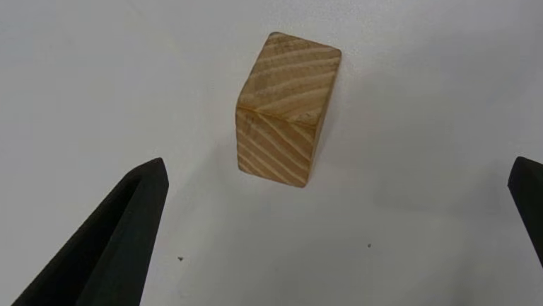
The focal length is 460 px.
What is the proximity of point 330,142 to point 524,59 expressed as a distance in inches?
2.59

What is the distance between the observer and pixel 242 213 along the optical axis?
0.535 feet

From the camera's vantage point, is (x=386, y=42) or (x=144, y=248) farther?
(x=386, y=42)

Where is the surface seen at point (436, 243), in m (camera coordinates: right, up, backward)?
(0.057, -0.031, -0.150)

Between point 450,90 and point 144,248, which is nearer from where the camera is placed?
point 144,248

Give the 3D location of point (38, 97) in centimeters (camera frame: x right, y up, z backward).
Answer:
(-8.3, 1.9, -17.3)

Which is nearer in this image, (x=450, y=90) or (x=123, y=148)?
(x=450, y=90)

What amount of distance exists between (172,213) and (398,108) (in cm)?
8.8

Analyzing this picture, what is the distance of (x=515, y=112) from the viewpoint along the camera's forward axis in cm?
14.0

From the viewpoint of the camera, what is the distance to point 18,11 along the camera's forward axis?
170mm

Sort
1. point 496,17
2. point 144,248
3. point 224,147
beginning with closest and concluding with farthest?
point 144,248
point 496,17
point 224,147

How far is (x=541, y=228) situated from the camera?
100 mm

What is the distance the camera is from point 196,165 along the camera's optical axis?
164mm

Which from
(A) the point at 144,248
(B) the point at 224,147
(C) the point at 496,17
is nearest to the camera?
(A) the point at 144,248

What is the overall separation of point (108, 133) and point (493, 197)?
0.135 meters

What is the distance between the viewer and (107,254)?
86mm

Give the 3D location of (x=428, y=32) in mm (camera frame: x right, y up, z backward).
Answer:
(49, 38, -143)

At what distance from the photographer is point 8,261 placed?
18.5 cm

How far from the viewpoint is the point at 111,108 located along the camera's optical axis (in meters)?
0.168

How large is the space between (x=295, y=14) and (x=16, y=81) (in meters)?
0.103

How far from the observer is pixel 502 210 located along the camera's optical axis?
14.4 cm

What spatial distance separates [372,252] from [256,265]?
0.042 m

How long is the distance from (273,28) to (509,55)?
2.96 inches
